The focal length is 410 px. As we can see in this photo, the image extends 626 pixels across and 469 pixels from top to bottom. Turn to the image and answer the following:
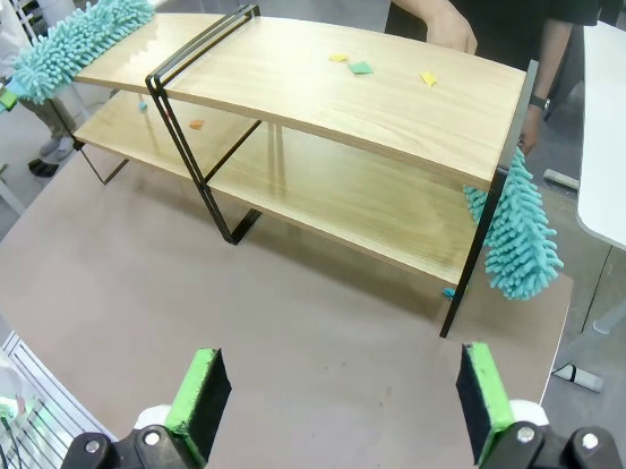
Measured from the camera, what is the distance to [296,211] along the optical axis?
561 millimetres

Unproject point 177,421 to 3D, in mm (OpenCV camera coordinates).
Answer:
(-38, 51, 101)

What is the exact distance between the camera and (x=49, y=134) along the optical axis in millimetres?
2550

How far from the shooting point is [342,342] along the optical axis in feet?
1.998

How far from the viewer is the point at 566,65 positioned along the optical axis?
171.2 centimetres

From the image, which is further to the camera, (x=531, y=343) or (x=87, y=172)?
(x=87, y=172)

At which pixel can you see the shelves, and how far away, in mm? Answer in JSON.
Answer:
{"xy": [306, 90], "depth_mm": 419}

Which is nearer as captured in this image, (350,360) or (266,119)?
(266,119)

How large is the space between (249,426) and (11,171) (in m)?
2.864

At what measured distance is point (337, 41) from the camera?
472 millimetres

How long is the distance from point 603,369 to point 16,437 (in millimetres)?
1932

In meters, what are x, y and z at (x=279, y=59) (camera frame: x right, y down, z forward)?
(-0.042, -0.211, 0.462)

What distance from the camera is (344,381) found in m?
0.575

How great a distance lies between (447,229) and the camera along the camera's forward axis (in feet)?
1.685

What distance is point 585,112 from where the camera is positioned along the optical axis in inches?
33.74

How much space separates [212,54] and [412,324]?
1.598ft

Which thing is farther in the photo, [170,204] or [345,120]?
[170,204]

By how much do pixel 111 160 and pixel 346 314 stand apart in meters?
0.713

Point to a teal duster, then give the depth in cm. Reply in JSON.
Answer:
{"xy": [79, 37], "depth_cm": 54.0}
